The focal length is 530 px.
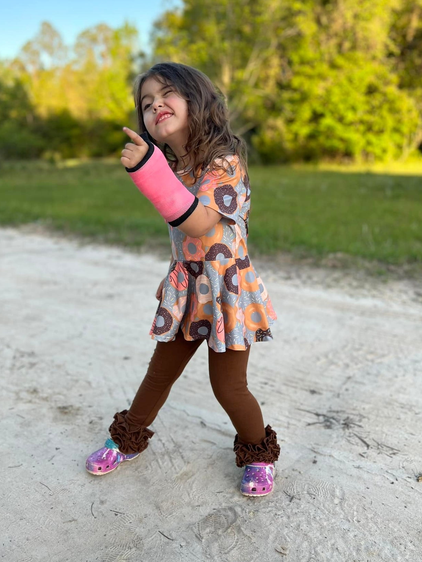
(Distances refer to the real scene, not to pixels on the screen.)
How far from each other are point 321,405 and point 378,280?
2.12 meters

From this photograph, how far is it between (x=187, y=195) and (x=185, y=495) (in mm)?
1057

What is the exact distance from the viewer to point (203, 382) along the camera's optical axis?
2.76 meters

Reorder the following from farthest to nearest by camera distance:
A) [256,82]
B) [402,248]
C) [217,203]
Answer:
1. [256,82]
2. [402,248]
3. [217,203]

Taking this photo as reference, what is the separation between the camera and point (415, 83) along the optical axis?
59.7 feet

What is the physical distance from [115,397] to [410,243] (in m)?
3.75

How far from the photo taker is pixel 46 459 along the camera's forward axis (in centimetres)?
212

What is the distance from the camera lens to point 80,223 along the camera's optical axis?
7.05 metres

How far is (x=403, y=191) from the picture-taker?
9.46 m

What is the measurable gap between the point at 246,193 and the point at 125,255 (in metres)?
3.78

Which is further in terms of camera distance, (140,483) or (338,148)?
(338,148)

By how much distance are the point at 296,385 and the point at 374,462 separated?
689 mm

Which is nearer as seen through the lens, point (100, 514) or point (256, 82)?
point (100, 514)

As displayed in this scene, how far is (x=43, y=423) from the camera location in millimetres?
2368

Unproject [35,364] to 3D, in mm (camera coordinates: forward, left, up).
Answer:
(2953, 969, -461)

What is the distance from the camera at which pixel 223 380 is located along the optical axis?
1.85m

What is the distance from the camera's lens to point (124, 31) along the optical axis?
33036 millimetres

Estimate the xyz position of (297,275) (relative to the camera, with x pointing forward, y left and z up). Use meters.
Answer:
(4.57, -0.74, 0.05)

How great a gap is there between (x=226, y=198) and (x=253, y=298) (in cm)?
37

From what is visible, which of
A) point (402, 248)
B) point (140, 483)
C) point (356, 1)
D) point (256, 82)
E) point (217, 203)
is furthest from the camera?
point (256, 82)

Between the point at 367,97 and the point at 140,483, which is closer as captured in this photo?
the point at 140,483

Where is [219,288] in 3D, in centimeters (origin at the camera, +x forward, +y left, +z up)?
(177, -3, -2)

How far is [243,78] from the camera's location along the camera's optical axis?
19.5 m
